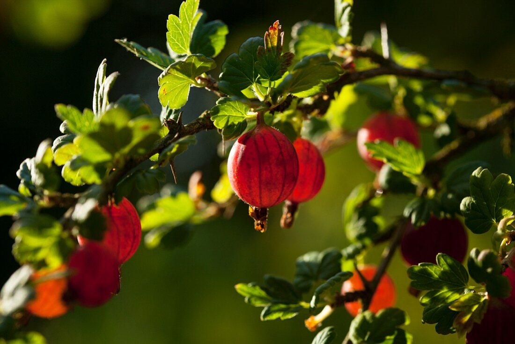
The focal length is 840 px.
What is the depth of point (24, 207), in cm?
17.0
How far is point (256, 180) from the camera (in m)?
0.188
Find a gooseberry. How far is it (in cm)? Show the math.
Position in the image: (263, 166)
Edges: (260, 114), (263, 206)
Span in pixels = sqrt((263 - 260)^2 + (206 - 114)^2) = 92 px
Physical span: about 2.1 cm
Depth = focal length * physical span / span in pixels = 840 * 2.1 / 92 = 19.2 cm
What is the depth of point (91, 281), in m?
0.159
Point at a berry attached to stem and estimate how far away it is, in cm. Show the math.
Position in the image: (304, 179)
Edges: (289, 227), (313, 145)
Span in pixels = sqrt((313 - 289)^2 + (227 - 145)^2) = 85 px
Physical span: about 2.2 cm
Depth = focal length * physical span / span in pixels = 840 * 2.2 / 85 = 21.7 cm
